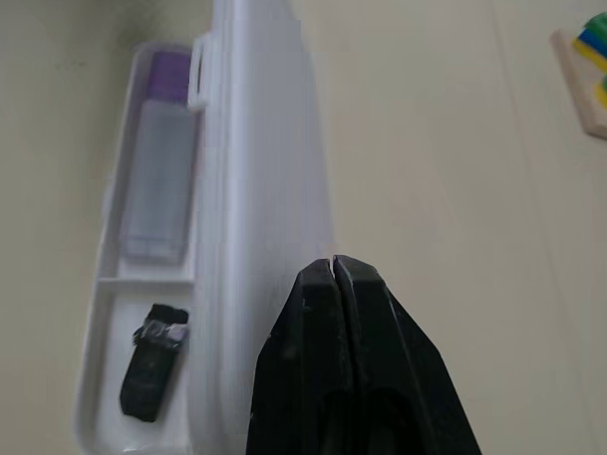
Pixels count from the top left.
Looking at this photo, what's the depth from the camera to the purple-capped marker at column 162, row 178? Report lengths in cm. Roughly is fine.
I'd say 19 cm.
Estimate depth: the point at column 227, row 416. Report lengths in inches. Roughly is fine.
It's roughly 3 in from the lens.
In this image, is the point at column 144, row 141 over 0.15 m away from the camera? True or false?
True
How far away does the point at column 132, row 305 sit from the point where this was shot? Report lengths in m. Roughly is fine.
I'd estimate 0.16 m.
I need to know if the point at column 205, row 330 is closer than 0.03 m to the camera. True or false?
False
